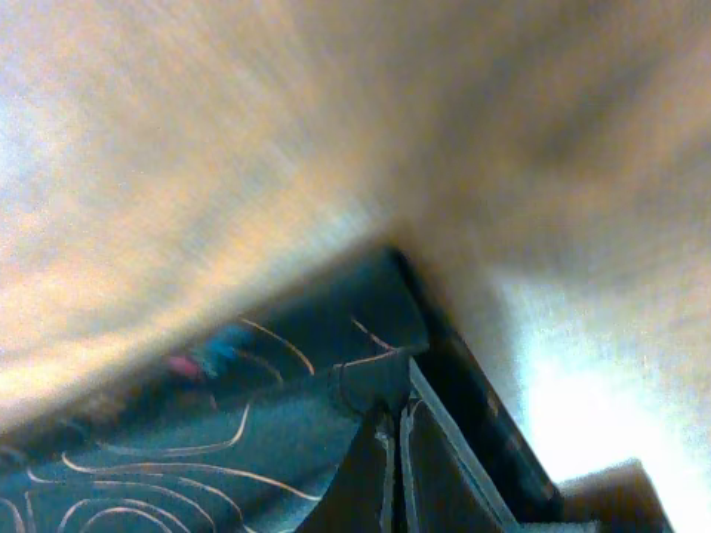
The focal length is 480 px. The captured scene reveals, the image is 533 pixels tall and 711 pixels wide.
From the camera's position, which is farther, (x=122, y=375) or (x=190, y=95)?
(x=122, y=375)

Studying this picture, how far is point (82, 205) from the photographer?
0.156 m

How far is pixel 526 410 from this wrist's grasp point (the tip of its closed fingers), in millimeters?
52

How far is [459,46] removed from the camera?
113 millimetres

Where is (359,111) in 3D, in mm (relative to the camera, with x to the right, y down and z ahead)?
(1, -40, 124)

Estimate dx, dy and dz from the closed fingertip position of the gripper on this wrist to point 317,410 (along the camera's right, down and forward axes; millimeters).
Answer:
(-19, 9, 52)

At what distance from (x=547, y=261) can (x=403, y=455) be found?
0.068 metres

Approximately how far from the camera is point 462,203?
0.121 metres

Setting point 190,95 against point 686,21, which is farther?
point 190,95

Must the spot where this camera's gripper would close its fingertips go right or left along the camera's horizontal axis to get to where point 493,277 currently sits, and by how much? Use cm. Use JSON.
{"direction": "right", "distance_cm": 2.9}

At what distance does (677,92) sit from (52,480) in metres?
0.236

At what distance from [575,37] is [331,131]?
63 mm

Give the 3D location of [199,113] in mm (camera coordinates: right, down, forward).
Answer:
(-43, -43, 137)

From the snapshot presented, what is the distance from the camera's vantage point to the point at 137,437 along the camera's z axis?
17.0 cm

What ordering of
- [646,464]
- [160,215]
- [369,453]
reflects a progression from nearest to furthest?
[369,453] < [646,464] < [160,215]

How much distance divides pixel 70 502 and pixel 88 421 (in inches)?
1.51

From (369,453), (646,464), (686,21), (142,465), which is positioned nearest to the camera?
(369,453)

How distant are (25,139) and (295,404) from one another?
0.117 metres

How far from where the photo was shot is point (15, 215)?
0.165 meters

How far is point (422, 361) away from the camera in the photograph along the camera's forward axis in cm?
13.3

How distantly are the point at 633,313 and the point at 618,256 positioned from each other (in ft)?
0.049

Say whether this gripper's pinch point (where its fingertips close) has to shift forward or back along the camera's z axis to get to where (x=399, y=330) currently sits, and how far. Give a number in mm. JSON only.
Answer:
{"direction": "forward", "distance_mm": 38}

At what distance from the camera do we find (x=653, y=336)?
114mm

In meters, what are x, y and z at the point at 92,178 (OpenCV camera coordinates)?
(-0.080, -0.027, 0.153)

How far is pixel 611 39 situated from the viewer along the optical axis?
103mm

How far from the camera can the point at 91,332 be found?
0.167 meters

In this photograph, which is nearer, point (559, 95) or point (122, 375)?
point (559, 95)
